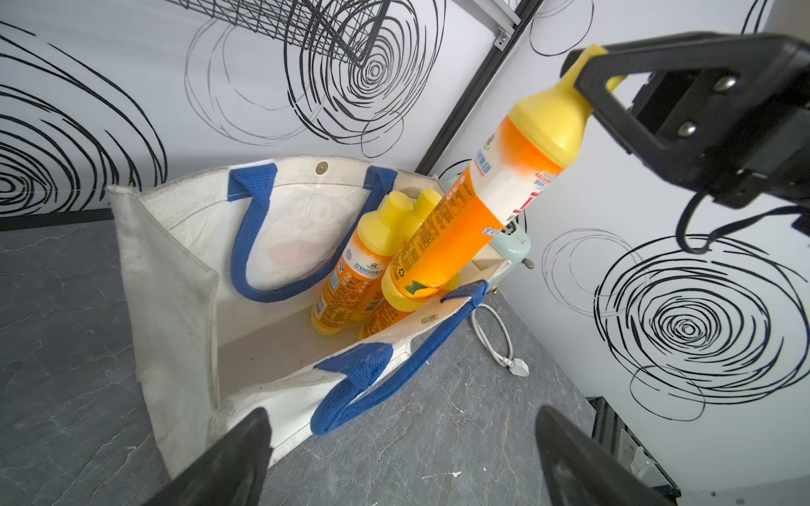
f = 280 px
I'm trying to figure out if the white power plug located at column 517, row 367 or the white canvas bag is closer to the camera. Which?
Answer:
Of the white power plug located at column 517, row 367 and the white canvas bag, the shallower in depth is the white canvas bag.
